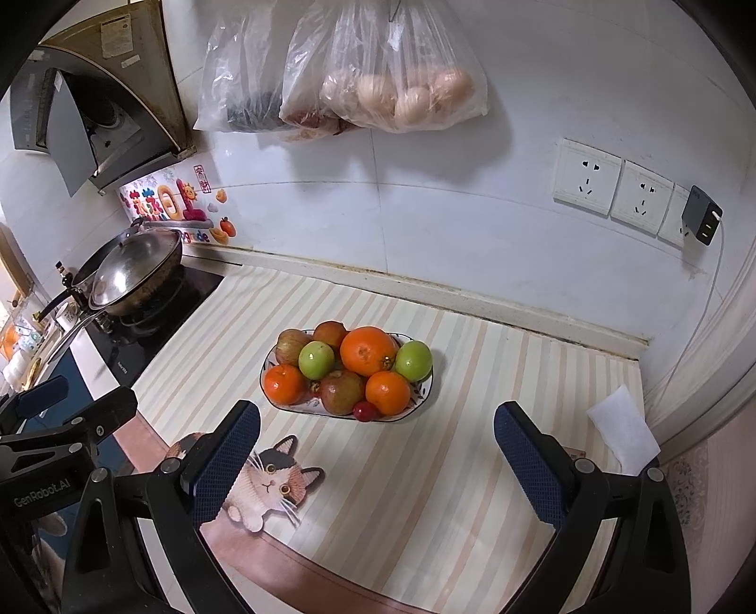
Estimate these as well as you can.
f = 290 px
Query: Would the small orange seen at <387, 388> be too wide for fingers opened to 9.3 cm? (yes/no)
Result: no
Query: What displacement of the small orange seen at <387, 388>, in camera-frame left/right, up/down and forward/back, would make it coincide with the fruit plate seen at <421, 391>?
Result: right 5.1 cm; down 1.4 cm; forward 3.9 cm
